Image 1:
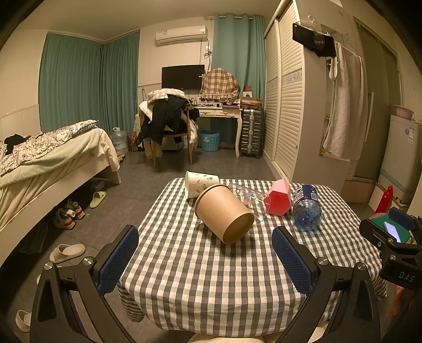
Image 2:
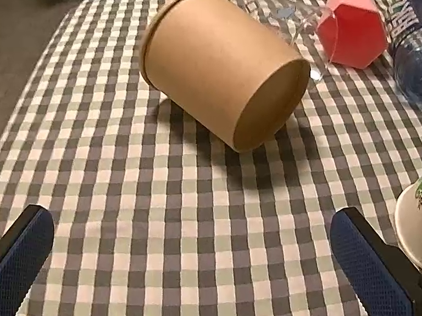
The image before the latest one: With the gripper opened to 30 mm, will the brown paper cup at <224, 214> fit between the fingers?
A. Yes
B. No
B
